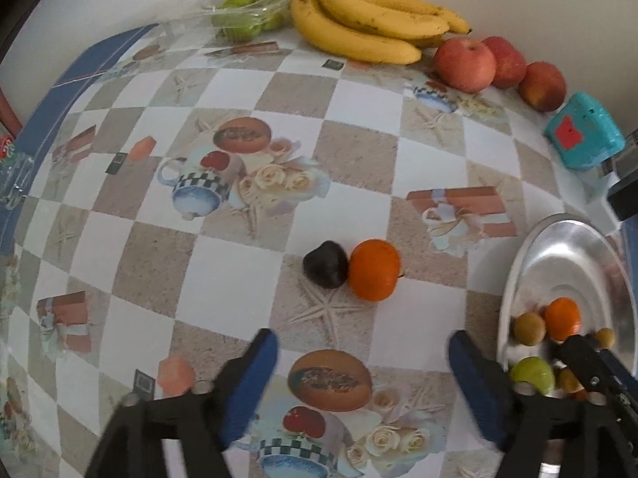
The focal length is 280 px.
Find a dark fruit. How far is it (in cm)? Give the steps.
Position in the image: (327, 263)
Opposite edges: (309, 279), (346, 254)
Apparent size = √((346 - 309)² + (279 - 254)²) = 45 px
Physical size ≈ 2.7 cm
Depth = focal length · physical size / apparent size = 280 · 2.7 / 45 = 16.8 cm
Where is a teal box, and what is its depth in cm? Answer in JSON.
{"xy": [577, 128], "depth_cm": 22.5}
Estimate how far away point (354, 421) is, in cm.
15.1
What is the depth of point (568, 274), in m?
0.214
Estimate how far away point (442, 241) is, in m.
0.199
